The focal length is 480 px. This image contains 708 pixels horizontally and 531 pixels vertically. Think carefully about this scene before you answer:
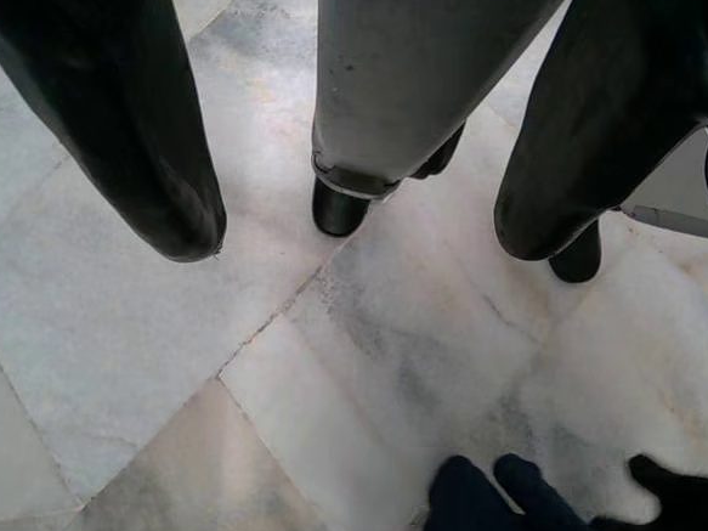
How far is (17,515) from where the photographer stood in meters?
0.54

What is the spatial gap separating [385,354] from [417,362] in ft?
0.13

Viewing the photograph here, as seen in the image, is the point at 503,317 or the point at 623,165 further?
the point at 503,317

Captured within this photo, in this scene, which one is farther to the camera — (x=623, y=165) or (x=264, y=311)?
(x=264, y=311)

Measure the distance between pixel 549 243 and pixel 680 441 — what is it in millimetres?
671

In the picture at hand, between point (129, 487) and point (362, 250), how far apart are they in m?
0.39

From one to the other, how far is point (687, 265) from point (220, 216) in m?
0.70

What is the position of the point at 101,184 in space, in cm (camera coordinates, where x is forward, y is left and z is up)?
(7.1, 3.7, 1.2)

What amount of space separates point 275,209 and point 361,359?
21.0cm

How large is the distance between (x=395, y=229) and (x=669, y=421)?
0.42 metres

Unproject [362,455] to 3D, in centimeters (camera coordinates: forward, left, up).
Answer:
(57.4, -1.0, -22.7)

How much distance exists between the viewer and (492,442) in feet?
1.92

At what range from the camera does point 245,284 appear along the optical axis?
0.58 m

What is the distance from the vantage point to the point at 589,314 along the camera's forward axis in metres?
0.61

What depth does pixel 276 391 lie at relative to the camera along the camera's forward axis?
0.57 meters

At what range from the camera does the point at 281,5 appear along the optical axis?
626mm

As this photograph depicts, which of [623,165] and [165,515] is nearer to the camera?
[623,165]

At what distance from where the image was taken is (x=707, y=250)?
0.63m

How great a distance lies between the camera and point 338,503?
56.8 cm

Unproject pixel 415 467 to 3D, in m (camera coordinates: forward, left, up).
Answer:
(0.577, -0.074, -0.243)

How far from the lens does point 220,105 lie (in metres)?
0.61
